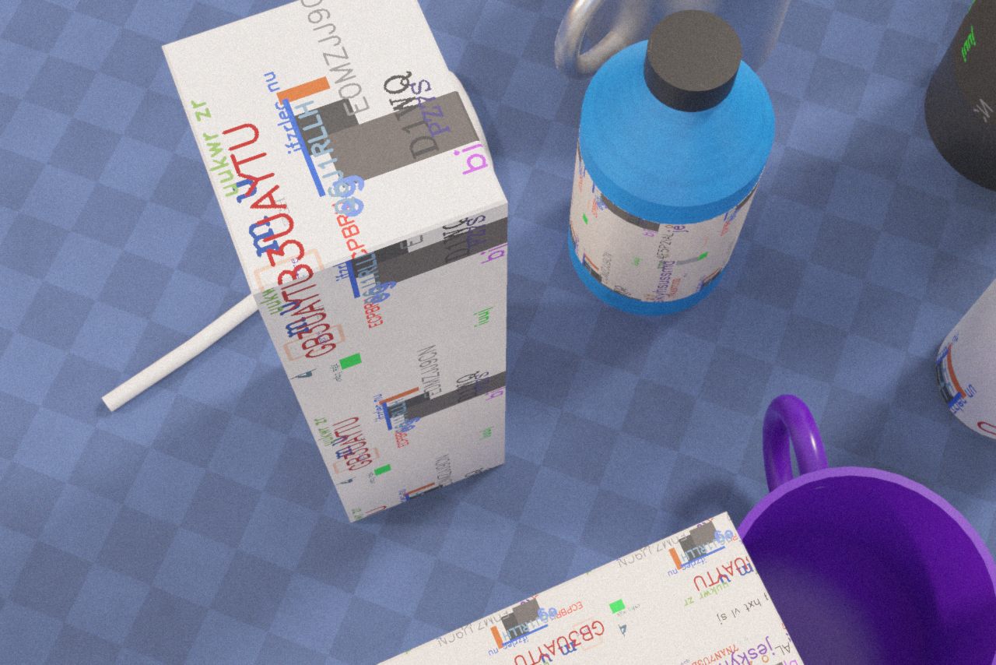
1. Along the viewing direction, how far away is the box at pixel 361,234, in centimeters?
The depth is 32.3 centimetres.
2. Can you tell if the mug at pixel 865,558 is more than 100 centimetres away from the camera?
no
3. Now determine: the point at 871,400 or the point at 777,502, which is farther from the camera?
The point at 871,400 is farther.
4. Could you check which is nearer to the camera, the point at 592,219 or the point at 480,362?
The point at 480,362, by the look of it.
